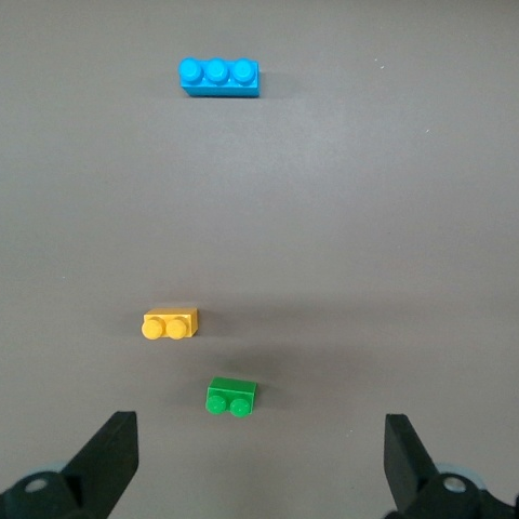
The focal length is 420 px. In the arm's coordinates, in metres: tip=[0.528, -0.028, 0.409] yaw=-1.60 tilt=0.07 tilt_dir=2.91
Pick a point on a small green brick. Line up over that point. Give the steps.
Small green brick: at (227, 394)
Where the gripper would land: (286, 261)
Offset right in the picture ≈ -0.080 m
Offset up in the picture ≈ -0.168 m
Picture right, in the arm's axes = (cos(yaw), sin(yaw)) = (cos(-1.60), sin(-1.60)) = (-0.029, -1.000)
Picture up, in the arm's axes = (-sin(yaw), cos(yaw)) = (1.000, -0.029)
Move = offset right × picture right + offset up × picture up = -0.080 × (-0.029, -1.000) + (-0.168) × (1.000, -0.029) = (-0.166, 0.085) m
New position = tip + move = (0.528, -0.028) + (-0.166, 0.085) = (0.362, 0.057) m
Length of the move = √((-0.166)² + 0.085²) = 0.186 m
Lined up to begin with (within 0.02 m)? 0.186 ≥ 0.02, so no
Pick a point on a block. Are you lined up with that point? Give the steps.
Block: at (213, 78)
Where the gripper would land: (286, 261)
Offset right in the picture ≈ -0.081 m
Offset up in the picture ≈ 0.228 m
Picture right, in the arm's axes = (cos(yaw), sin(yaw)) = (cos(-1.60), sin(-1.60)) = (-0.029, -1.000)
Picture up, in the arm's axes = (-sin(yaw), cos(yaw)) = (1.000, -0.029)
Move = offset right × picture right + offset up × picture up = -0.081 × (-0.029, -1.000) + 0.228 × (1.000, -0.029) = (0.230, 0.074) m
New position = tip + move = (0.528, -0.028) + (0.230, 0.074) = (0.758, 0.046) m
Length of the move = √(0.230² + 0.074²) = 0.242 m
Lined up (within 0.02 m)? 0.242 ≥ 0.02, so no
